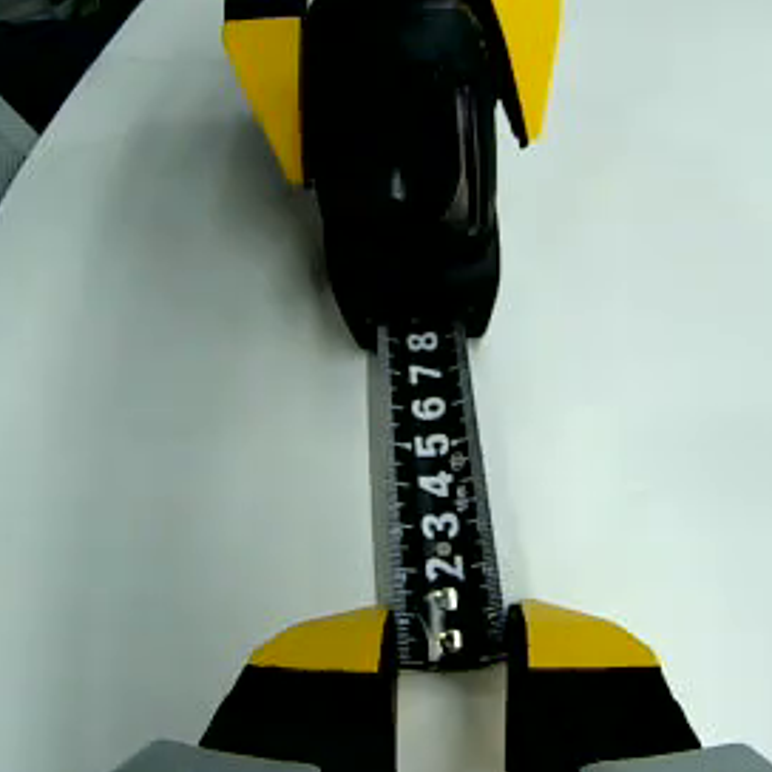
i need the depth for the tape measure
1: 0.12 m 2: 0.24 m 3: 0.47 m 4: 0.93 m
=> 1
